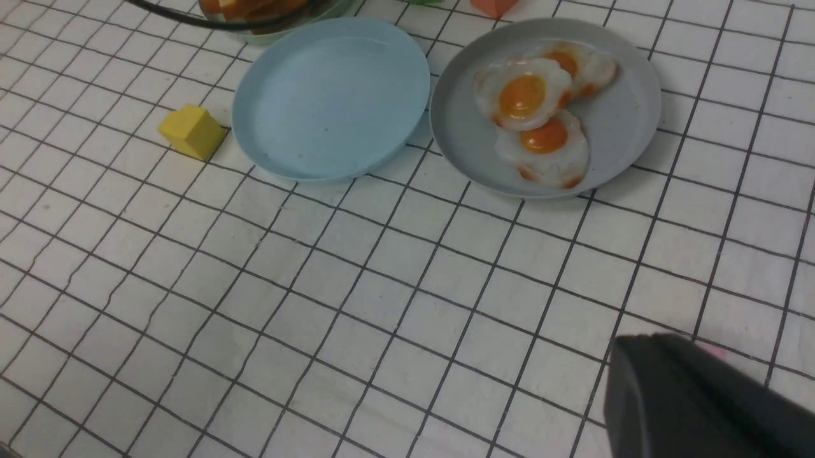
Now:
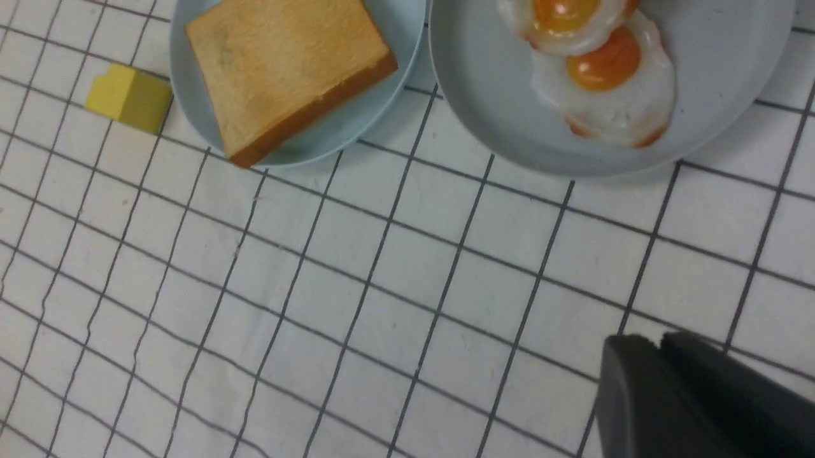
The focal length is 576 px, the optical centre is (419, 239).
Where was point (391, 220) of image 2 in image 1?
[387, 226]
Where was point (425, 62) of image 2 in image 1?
[423, 129]
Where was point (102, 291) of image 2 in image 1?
[129, 269]
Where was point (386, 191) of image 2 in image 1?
[385, 207]
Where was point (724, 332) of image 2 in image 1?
[620, 302]
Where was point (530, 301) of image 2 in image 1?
[486, 281]
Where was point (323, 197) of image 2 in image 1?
[336, 209]
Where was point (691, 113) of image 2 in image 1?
[597, 170]
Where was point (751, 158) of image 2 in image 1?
[636, 198]
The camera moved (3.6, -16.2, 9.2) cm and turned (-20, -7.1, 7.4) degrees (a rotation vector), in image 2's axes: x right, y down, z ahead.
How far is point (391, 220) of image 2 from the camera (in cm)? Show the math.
In image 1: (387, 226)
Lens distortion: small
Corrected for the turn = (387, 226) rotated by (20, 7.1, -7.4) degrees = (444, 15)
Disparity in y = 15 - 220 = -205 px
Pixels from centre = 15 - 239 = -224 px
Depth = (focal length * move down - pixels from centre * move ahead) / disparity = (576 * (-16.2) - (-224) * 9.2) / (-205) = (-9331.2 - (-2060.8)) / (-205) = -7270.4 / (-205) = 35.5 cm
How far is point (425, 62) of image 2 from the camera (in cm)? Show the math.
In image 1: (423, 129)
Lens distortion: small
Corrected for the turn = (423, 129) rotated by (20, 7.1, -7.4) degrees = (470, -111)
Disparity in y = -111 - 62 = -173 px
Pixels from centre = -111 - 239 = -350 px
Depth = (focal length * move down - pixels from centre * move ahead) / disparity = (576 * (-16.2) - (-350) * 9.2) / (-173) = (-9331.2 - (-3220)) / (-173) = -6111.2 / (-173) = 35.3 cm
